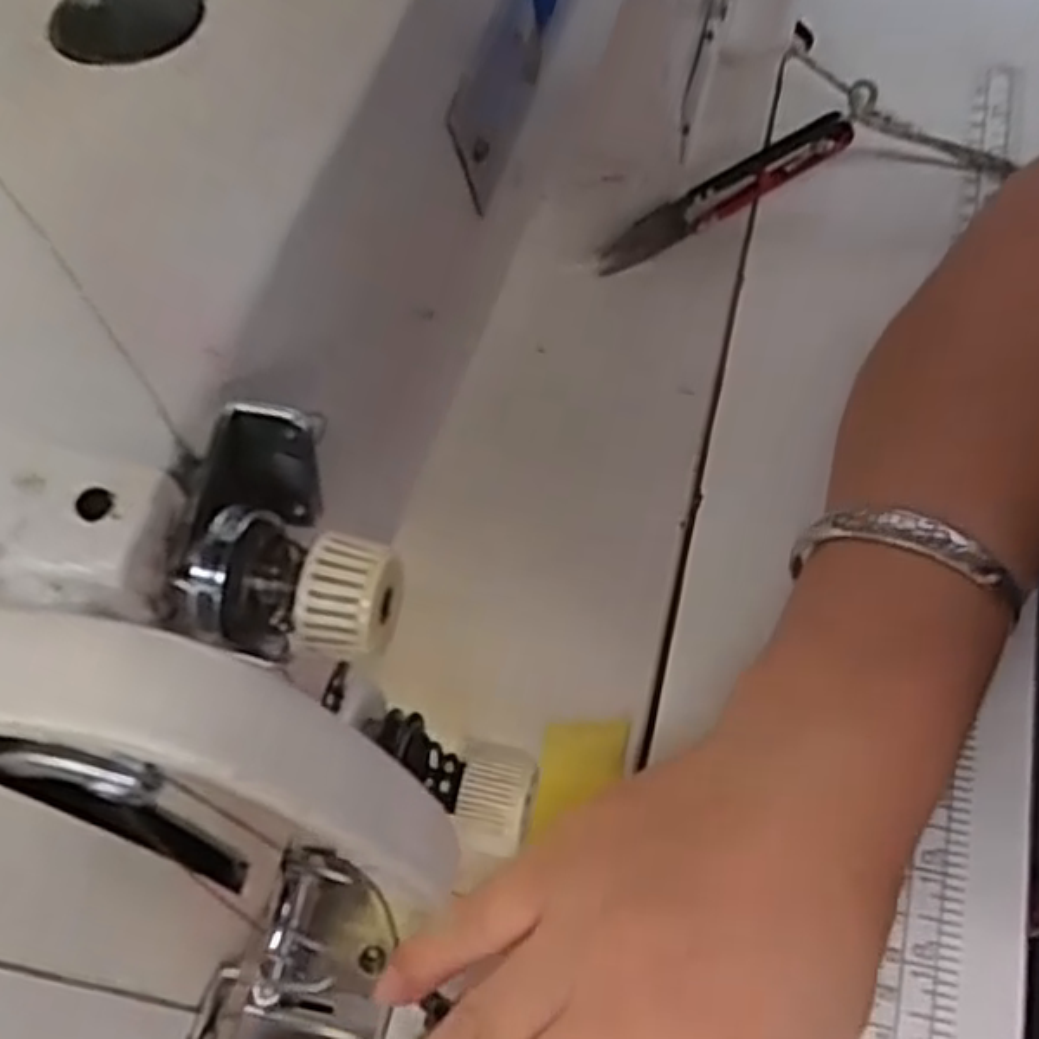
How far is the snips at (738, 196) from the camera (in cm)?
42.1
